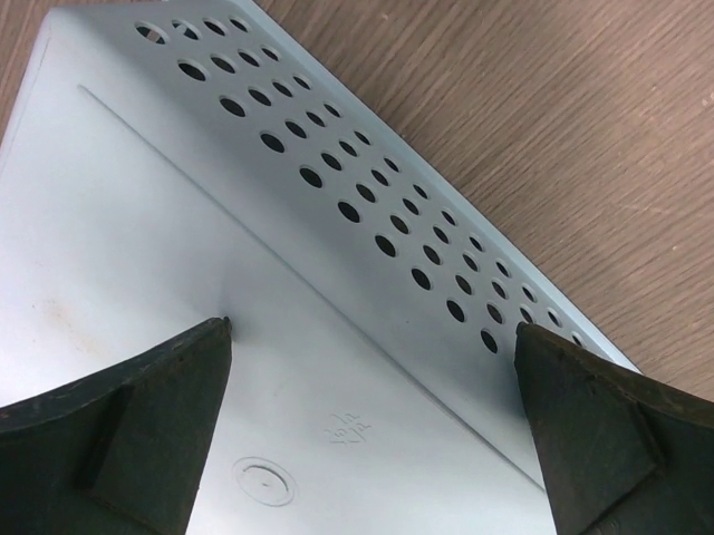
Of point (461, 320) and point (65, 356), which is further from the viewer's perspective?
point (65, 356)

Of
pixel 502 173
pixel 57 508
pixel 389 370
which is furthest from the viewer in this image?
pixel 502 173

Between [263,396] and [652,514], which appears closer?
[652,514]

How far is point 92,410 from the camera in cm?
8.0

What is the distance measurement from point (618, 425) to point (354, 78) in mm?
151

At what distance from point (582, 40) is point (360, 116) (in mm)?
81

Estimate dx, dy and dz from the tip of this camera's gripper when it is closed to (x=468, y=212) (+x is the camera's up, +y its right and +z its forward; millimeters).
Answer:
(41, 40, 42)

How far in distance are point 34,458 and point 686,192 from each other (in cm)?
19.9

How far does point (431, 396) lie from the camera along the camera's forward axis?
0.12 meters

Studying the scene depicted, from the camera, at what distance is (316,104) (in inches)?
6.41

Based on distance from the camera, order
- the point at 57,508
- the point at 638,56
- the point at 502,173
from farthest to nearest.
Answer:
the point at 502,173
the point at 638,56
the point at 57,508

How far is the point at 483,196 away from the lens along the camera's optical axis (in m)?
0.19

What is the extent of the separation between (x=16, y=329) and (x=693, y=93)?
0.25 meters

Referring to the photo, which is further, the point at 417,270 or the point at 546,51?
the point at 546,51

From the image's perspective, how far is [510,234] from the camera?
0.19 metres

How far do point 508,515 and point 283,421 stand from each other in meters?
0.07

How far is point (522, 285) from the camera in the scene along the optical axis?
0.18 meters

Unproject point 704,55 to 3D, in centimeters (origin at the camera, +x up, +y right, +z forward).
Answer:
(6.8, 11.2, 14.9)

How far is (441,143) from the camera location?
0.611 ft

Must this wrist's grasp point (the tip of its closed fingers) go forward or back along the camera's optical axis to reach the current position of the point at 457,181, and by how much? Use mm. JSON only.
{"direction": "forward", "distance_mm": 42}

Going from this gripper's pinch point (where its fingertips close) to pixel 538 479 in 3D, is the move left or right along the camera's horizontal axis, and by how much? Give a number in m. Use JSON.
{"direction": "right", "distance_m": 0.043}

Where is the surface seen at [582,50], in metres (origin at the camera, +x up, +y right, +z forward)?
(0.073, 0.076, 0.158)

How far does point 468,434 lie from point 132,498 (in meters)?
0.08

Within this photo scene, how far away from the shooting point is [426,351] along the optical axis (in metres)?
0.12

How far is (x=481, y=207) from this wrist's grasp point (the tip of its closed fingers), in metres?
0.08

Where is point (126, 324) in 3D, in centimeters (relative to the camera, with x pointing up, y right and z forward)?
(-1.8, -7.1, 15.2)

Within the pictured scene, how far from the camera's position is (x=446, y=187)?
0.624ft
